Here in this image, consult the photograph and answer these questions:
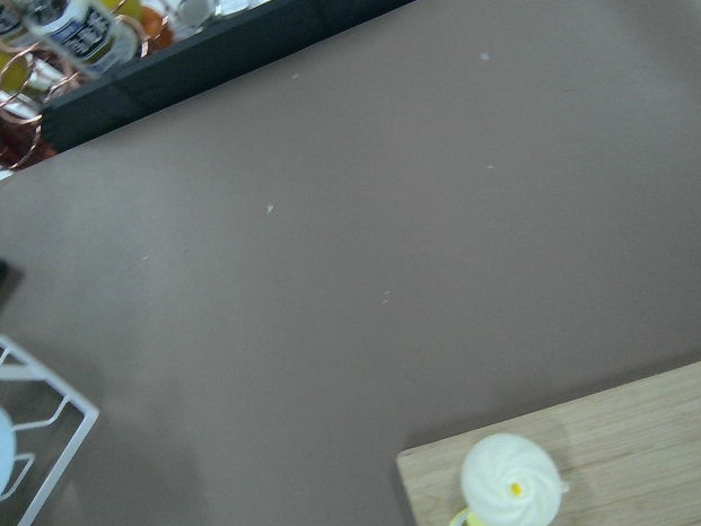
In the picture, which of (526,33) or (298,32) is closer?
(526,33)

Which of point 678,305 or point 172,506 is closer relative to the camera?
point 678,305

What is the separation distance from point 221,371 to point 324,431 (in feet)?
0.315

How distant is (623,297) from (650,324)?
24mm

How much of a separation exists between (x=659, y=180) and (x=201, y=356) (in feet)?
1.210

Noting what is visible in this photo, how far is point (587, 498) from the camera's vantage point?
0.327 metres

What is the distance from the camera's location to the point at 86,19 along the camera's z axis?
1.518ft

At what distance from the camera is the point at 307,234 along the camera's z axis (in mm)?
425

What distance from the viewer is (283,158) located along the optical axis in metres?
0.445

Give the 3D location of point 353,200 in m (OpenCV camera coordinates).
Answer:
(0.003, -0.050, 0.422)

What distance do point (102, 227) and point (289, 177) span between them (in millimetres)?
181

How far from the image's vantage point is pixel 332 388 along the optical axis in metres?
0.394

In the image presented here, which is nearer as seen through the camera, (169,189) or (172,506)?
(172,506)

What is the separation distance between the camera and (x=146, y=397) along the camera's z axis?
0.429 meters

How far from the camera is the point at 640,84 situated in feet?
1.272

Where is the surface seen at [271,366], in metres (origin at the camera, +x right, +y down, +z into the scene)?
(-0.062, 0.080, 0.409)

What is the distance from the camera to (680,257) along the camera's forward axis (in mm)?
357

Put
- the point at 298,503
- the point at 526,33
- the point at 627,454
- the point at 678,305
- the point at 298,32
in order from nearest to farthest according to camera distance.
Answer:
the point at 627,454, the point at 678,305, the point at 298,503, the point at 526,33, the point at 298,32

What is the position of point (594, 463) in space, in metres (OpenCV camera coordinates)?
(0.154, 0.126, 0.330)

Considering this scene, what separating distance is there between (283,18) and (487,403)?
34.5 cm

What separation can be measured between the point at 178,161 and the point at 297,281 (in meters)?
0.161

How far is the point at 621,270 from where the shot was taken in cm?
36.4

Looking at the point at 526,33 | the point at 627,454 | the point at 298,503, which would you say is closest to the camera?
the point at 627,454
